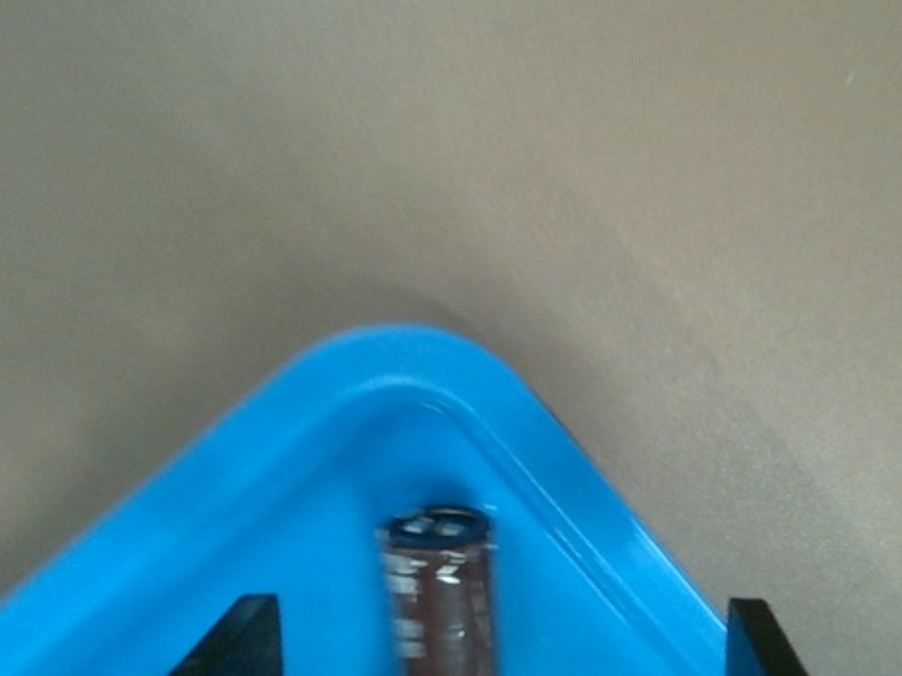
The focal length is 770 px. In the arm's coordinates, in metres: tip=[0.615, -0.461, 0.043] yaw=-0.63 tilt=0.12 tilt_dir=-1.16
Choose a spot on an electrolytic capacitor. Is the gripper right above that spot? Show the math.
Electrolytic capacitor: pixel (440, 633)
Spot straight below the gripper: (500, 585)
Offset right in the picture ≈ -0.014 m
Offset up in the picture ≈ -0.008 m
Picture right, in the arm's axes = (cos(yaw), sin(yaw)) = (cos(-0.63), sin(-0.63)) = (0.808, -0.589)
Picture up, in the arm's axes = (-sin(yaw), cos(yaw)) = (0.589, 0.808)
Move = offset right · picture right + offset up · picture up = -0.014 · (0.808, -0.589) + (-0.008) · (0.589, 0.808) = (-0.016, 0.002) m
Goal = tip + move = (0.615, -0.461) + (-0.016, 0.002) = (0.599, -0.459) m
Length of the move = √((-0.016)² + 0.002²) = 0.016 m
Lined up (within 0.02 m)? 0.016 < 0.02, so yes
